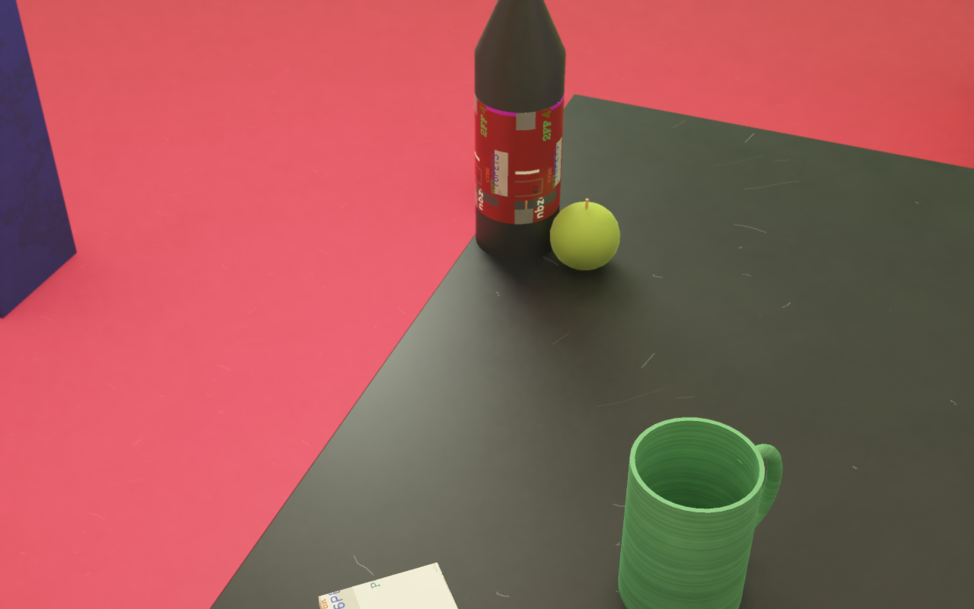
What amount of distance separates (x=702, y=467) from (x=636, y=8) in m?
2.79

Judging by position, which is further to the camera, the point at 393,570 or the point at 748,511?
the point at 393,570

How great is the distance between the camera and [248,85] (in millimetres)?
3109

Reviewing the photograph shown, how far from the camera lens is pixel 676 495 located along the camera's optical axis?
85.0 cm

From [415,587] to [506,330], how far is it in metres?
0.40

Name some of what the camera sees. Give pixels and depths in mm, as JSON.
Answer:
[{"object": "mug", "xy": [688, 539], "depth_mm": 762}]

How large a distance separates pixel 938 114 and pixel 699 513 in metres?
2.50

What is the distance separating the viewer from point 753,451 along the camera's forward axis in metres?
0.79

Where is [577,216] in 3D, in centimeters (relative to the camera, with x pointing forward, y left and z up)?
(109.8, -7.8, 7.6)

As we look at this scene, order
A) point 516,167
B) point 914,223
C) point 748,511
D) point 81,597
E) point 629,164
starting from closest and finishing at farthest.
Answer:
point 748,511 < point 516,167 < point 914,223 < point 629,164 < point 81,597

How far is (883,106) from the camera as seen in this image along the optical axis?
119.12 inches

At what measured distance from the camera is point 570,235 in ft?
3.59

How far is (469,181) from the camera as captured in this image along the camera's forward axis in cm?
276.6

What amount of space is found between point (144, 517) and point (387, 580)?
1.40m

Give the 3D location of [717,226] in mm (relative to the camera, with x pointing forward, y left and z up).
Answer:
(1184, -213, 72)

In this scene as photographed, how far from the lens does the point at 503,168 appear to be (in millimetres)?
1084

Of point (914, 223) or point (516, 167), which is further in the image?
point (914, 223)

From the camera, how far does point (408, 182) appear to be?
108.79 inches
